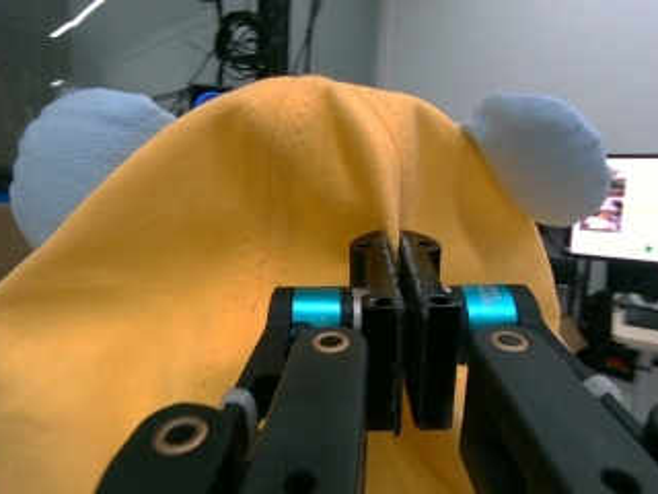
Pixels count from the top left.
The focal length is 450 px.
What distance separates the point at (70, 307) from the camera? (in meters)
0.127 m.
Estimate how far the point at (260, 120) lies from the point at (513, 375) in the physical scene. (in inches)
They're about 4.0 in apart.
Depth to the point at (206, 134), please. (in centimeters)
It's roughly 13.3 cm from the lens.
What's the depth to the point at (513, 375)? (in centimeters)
Looks like 6.2 cm.
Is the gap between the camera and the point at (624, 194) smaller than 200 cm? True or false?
true
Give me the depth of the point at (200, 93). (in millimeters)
I'd estimate 1229 mm.
